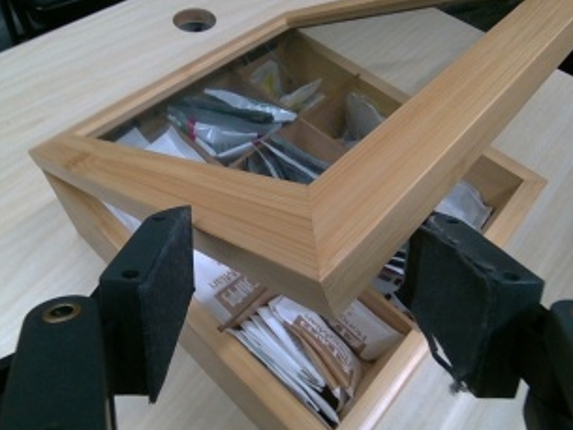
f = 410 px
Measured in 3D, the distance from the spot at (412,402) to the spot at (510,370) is 8in.
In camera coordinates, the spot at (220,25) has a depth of 18in.
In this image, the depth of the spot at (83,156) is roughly 8in.
